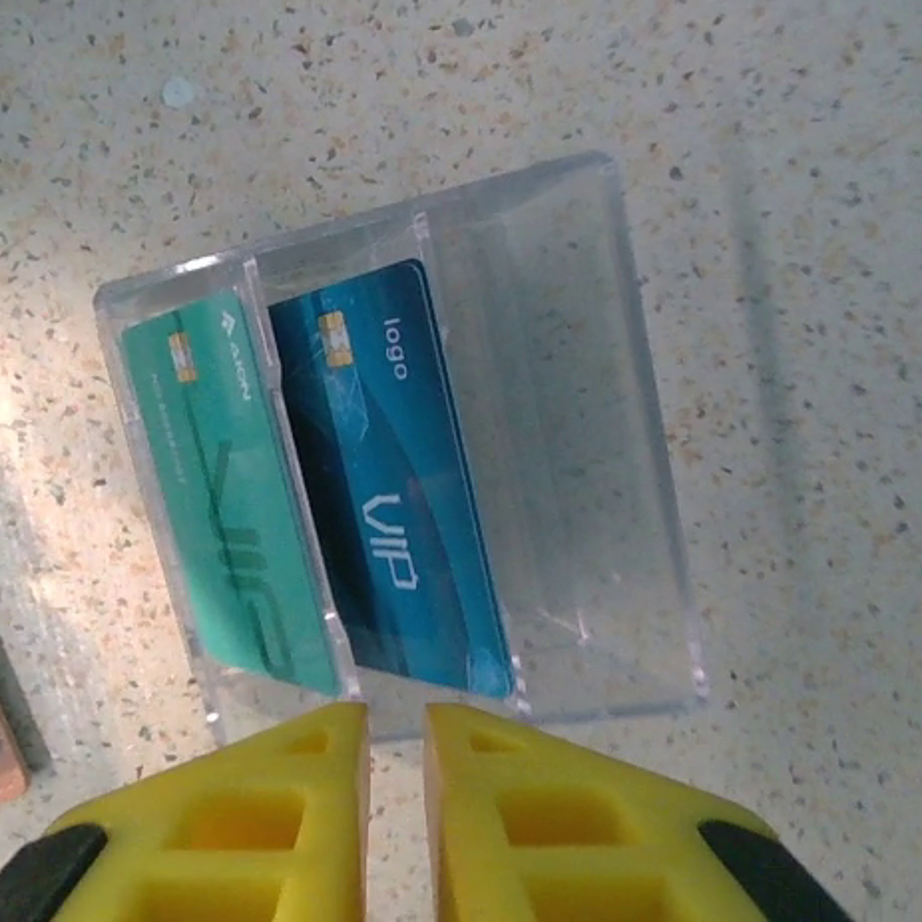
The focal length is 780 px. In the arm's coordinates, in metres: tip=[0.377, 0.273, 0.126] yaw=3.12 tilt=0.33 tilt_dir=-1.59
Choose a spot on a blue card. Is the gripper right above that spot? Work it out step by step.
Blue card: pixel (387, 474)
Going straight down, the gripper lands at: (395, 573)
Offset right in the image ≈ -0.001 m
Offset up in the image ≈ 0.021 m
Image right, in the arm's axes = (cos(yaw), sin(yaw)) = (cos(3.12), sin(3.12)) = (-1.000, 0.022)
Image up, in the arm's axes = (-sin(yaw), cos(yaw)) = (-0.022, -1.000)
Move = offset right · image right + offset up · image up = -0.001 · (-1.000, 0.022) + 0.021 · (-0.022, -1.000) = (0.001, -0.021) m
New position = tip + move = (0.377, 0.273) + (0.001, -0.021) = (0.378, 0.252) m
Length of the move = √(0.001² + (-0.021)²) = 0.021 m
Lined up (within 0.02 m)? 0.021 ≥ 0.02, so no
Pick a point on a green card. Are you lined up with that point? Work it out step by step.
Green card: pixel (230, 496)
Going straight down, the gripper lands at: (395, 573)
Offset right in the image ≈ -0.036 m
Offset up in the image ≈ 0.014 m
Image right, in the arm's axes = (cos(yaw), sin(yaw)) = (cos(3.12), sin(3.12)) = (-1.000, 0.022)
Image up, in the arm's axes = (-sin(yaw), cos(yaw)) = (-0.022, -1.000)
Move = offset right · image right + offset up · image up = -0.036 · (-1.000, 0.022) + 0.014 · (-0.022, -1.000) = (0.036, -0.015) m
New position = tip + move = (0.377, 0.273) + (0.036, -0.015) = (0.413, 0.258) m
Length of the move = √(0.036² + (-0.015)²) = 0.039 m
Lined up (within 0.02 m)? 0.039 ≥ 0.02, so no
